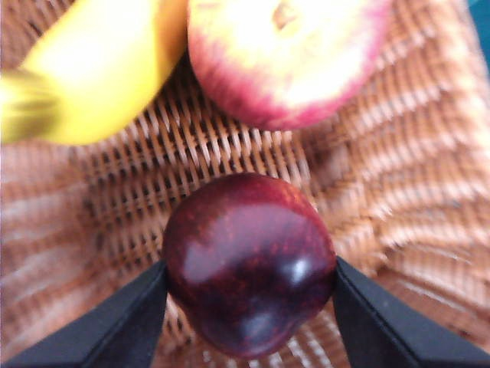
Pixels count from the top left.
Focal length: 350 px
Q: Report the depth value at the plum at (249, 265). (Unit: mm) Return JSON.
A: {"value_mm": 102}
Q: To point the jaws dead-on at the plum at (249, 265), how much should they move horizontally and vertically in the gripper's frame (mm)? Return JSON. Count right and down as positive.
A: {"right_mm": -1, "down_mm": -13}
